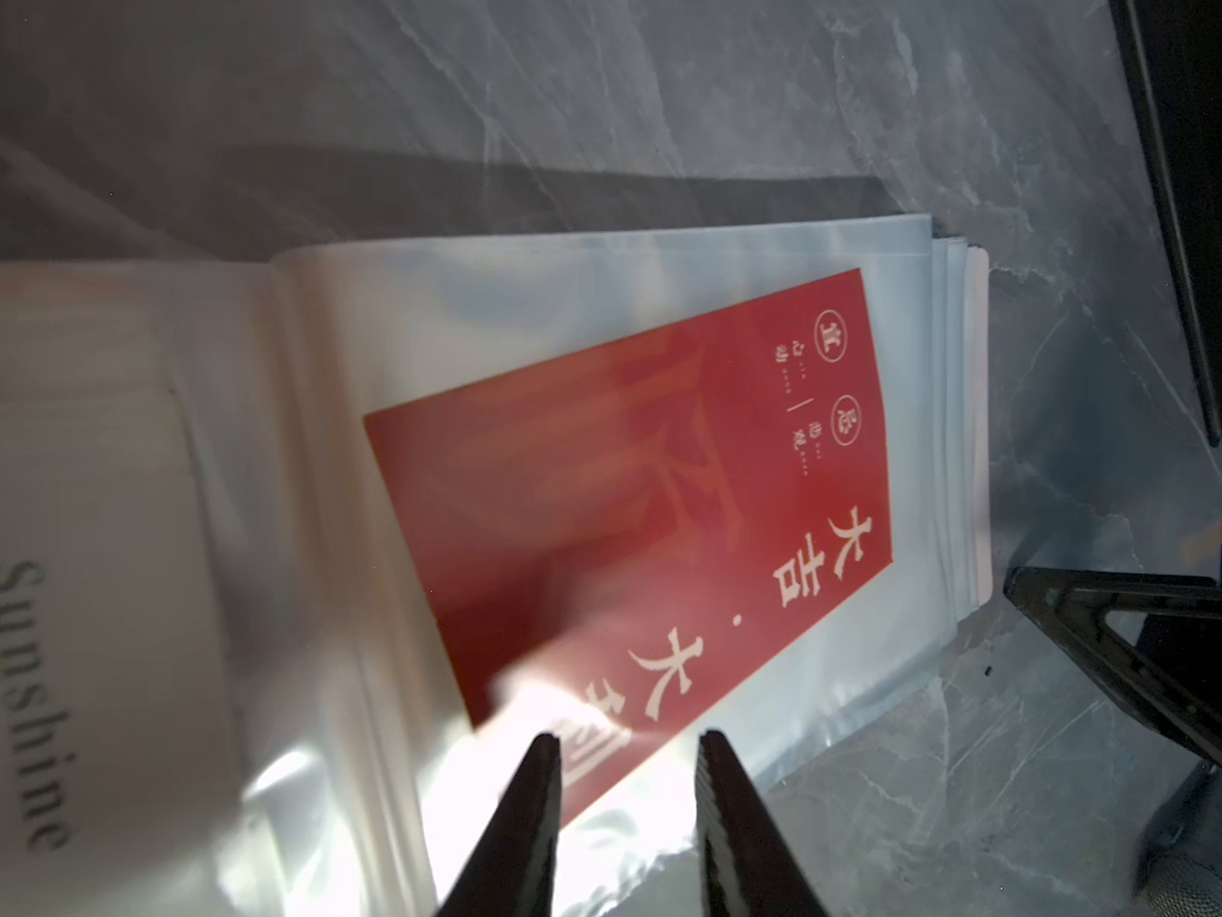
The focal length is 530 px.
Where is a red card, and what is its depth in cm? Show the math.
Pixel: (641, 498)
Opposite edges: (610, 343), (717, 700)
Size in the image = √((717 - 610)² + (700 - 343)²) = 373 px
True size ≈ 9.2 cm
Depth = focal length × true size / size in the image = 530 × 9.2 / 373 = 13.1 cm
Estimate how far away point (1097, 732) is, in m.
0.317
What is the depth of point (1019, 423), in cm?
24.5
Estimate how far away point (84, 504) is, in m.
0.077
